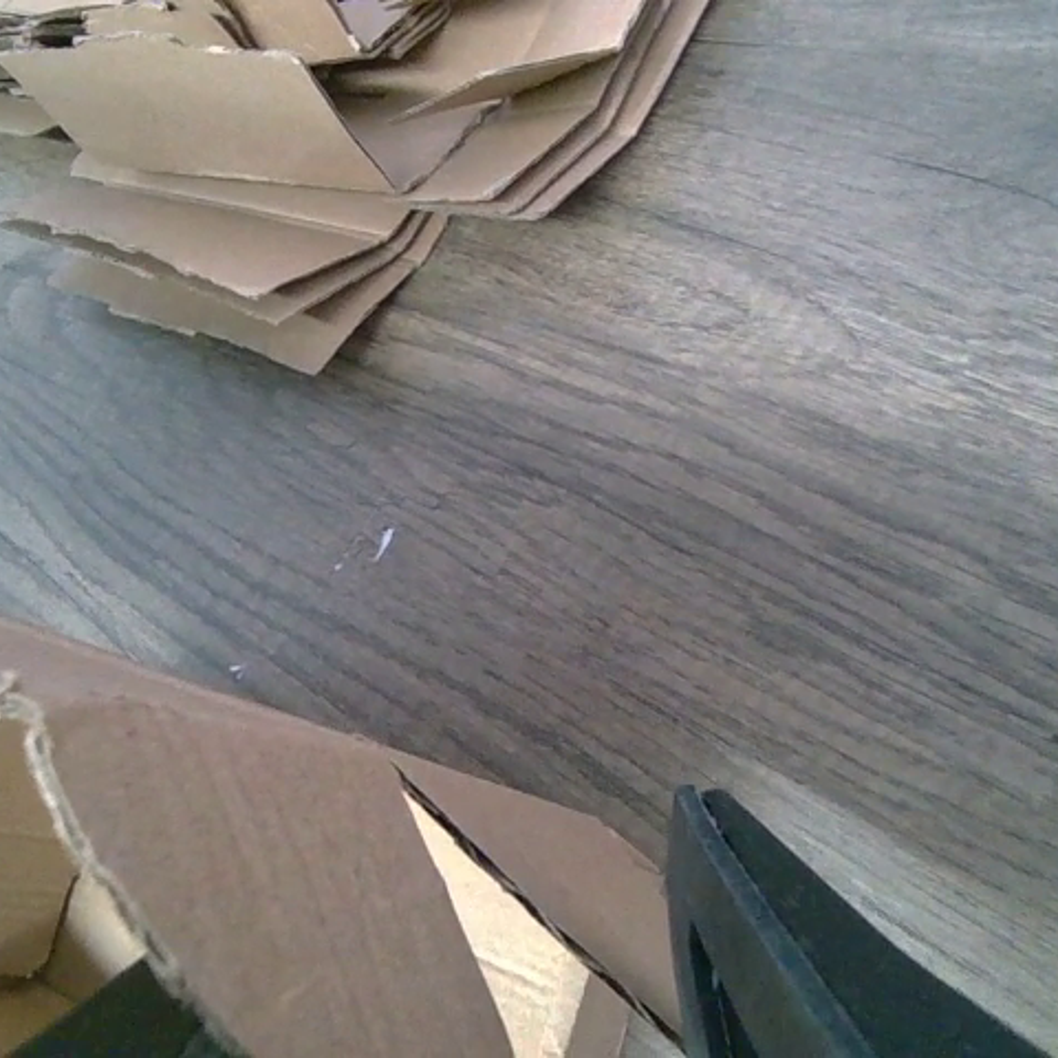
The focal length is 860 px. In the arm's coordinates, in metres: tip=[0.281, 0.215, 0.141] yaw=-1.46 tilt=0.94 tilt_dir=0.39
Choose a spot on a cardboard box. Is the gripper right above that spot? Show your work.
Cardboard box: pixel (201, 843)
Spot straight below the gripper: (713, 899)
Gap right in the picture ≈ -0.007 m
Gap up in the picture ≈ -0.004 m
Picture right, in the arm's axes = (cos(yaw), sin(yaw)) = (cos(-1.46), sin(-1.46)) = (0.111, -0.994)
Picture up, in the arm's axes = (-sin(yaw), cos(yaw)) = (0.994, 0.111)
Move = gap right · picture right + gap up · picture up = -0.007 · (0.111, -0.994) + (-0.004) · (0.994, 0.111) = (-0.005, 0.007) m
Target = tip + move = (0.281, 0.215) + (-0.005, 0.007) = (0.276, 0.222) m
Distance to move = √((-0.005)² + 0.007²) = 0.009 m
Lined up (within 0.02 m)? 0.009 < 0.02, so yes
